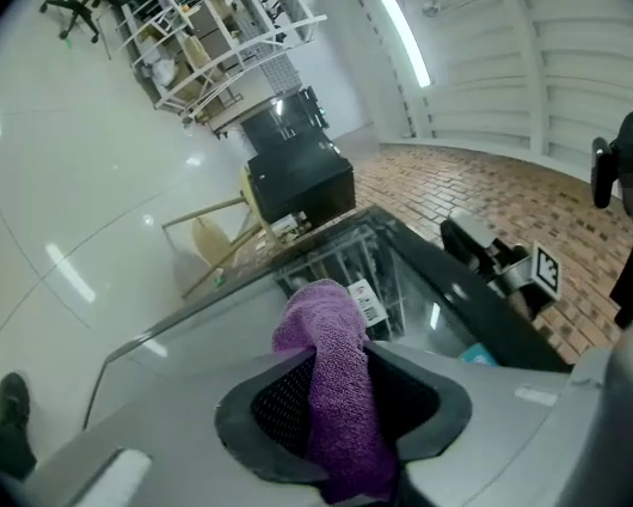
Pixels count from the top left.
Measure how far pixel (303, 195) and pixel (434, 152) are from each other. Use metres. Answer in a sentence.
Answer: The Euclidean distance from pixel (303, 195) to pixel (434, 152) measures 1.544m.
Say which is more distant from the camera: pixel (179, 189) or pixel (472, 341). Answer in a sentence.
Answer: Seen from the camera, of pixel (179, 189) and pixel (472, 341) the further one is pixel (179, 189).
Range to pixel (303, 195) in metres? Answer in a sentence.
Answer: Pixel (303, 195) sits 0.820m from the camera.
